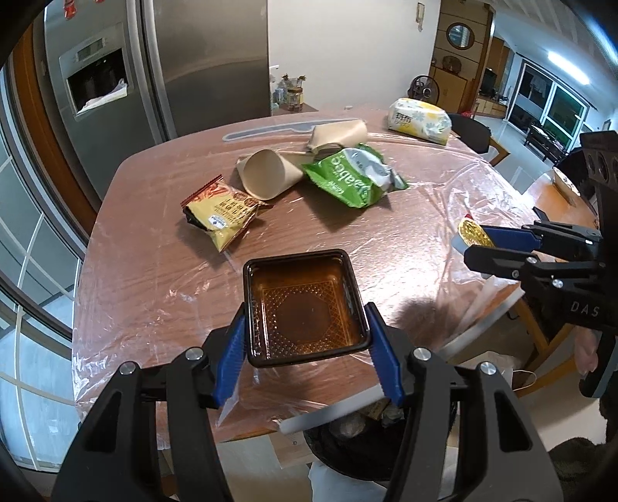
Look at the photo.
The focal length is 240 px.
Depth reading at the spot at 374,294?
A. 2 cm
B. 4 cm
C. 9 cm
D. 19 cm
D
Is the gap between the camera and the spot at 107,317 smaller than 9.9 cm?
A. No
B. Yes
A
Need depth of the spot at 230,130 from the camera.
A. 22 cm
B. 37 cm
B
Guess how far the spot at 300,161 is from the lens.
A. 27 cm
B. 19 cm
A
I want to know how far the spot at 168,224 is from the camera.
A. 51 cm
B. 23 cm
B
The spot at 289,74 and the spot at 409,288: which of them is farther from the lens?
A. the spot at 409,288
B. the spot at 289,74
B
